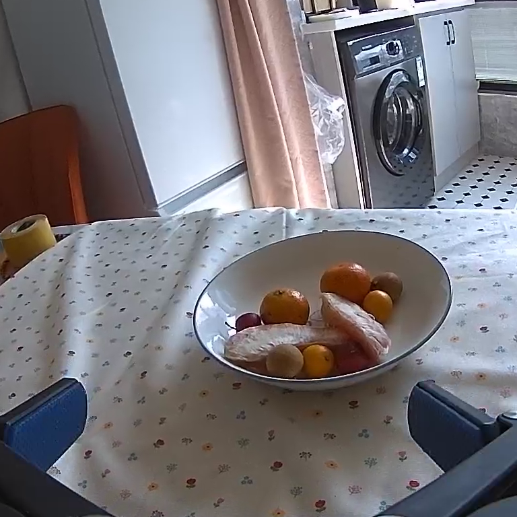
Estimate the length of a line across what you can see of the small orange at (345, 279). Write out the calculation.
Physical size ≈ 4.1 cm
Opposite edges: (323, 272), (370, 288)
Size in the image = √((370 - 323)² + (288 - 272)²) = 50 px
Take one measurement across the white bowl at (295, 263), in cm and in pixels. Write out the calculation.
Physical size ≈ 20.2 cm
Opposite edges: (196, 334), (450, 288)
Size in the image = √((450 - 196)² + (334 - 288)²) = 258 px
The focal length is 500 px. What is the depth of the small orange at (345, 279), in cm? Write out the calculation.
Distance from the camera = focal length × physical size / size in the image = 500 × 4.1 / 50 = 41.0 cm
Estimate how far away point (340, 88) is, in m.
1.665
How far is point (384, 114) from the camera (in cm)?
185.4
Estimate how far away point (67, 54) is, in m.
1.176
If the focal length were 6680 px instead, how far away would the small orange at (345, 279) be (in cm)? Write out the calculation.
Distance from the camera = focal length × physical size / size in the image = 6680 × 4.1 / 50 = 547.8 cm
